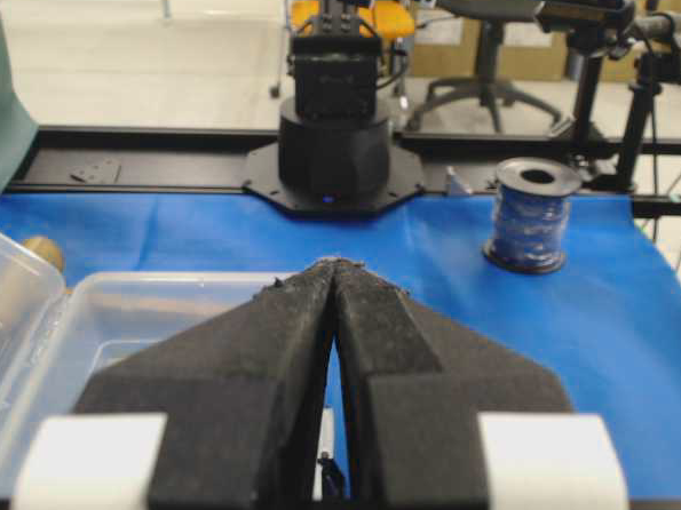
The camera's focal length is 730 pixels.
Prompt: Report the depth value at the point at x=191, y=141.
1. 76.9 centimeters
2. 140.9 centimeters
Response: 1. 76.9 centimeters

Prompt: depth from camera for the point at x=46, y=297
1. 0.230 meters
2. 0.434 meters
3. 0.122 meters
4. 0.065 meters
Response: 2. 0.434 meters

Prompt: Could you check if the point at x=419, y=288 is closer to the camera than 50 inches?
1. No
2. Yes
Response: 2. Yes

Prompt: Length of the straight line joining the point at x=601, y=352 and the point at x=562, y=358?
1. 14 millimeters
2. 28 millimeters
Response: 1. 14 millimeters

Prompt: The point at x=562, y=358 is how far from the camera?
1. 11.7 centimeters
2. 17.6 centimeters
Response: 1. 11.7 centimeters

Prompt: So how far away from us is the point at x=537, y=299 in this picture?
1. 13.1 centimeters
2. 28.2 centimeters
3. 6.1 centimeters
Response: 1. 13.1 centimeters

